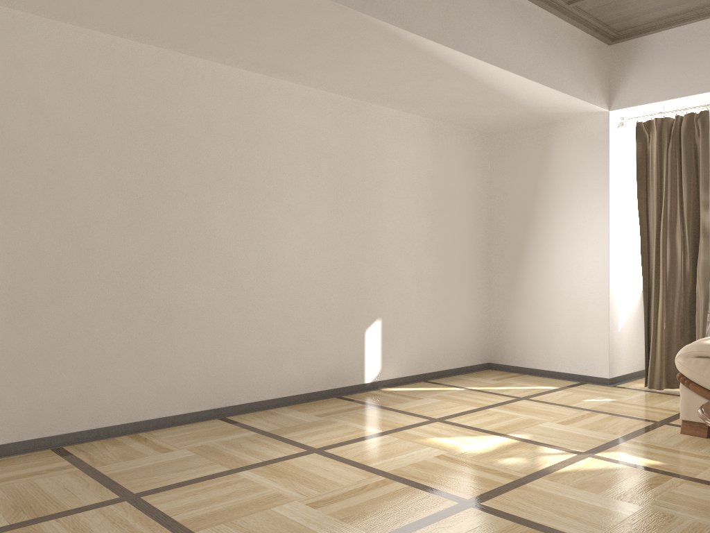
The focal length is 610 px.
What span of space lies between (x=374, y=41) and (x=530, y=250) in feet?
9.31

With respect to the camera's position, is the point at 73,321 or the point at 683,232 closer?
the point at 73,321

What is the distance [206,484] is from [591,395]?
3200 mm

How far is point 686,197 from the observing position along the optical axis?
190 inches

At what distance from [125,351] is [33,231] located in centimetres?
84

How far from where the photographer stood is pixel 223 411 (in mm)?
4013

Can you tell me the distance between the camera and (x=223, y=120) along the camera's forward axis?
13.2 feet

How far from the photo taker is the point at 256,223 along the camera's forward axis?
4.19 m

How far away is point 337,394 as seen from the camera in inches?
184

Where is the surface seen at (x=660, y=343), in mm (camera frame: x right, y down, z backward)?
(2437, 611, -4906)

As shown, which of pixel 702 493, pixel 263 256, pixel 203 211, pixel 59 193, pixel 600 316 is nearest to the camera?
pixel 702 493

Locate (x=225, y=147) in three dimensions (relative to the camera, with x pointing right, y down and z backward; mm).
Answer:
(-848, -780, -4034)

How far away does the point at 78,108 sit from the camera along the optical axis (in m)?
3.40

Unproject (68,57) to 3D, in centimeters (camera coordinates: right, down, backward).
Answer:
(-157, -114, -337)

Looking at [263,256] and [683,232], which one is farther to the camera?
[683,232]

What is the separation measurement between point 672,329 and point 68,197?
447 cm

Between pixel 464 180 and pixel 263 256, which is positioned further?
pixel 464 180

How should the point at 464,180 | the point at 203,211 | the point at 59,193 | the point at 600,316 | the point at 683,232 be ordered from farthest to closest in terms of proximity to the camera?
the point at 464,180 > the point at 600,316 > the point at 683,232 > the point at 203,211 > the point at 59,193

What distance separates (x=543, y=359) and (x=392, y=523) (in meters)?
3.64

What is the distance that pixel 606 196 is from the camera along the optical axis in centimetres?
518

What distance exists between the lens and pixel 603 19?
4.74 metres

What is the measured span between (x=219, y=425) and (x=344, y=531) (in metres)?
1.74

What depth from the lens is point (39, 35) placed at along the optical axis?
3.27 m
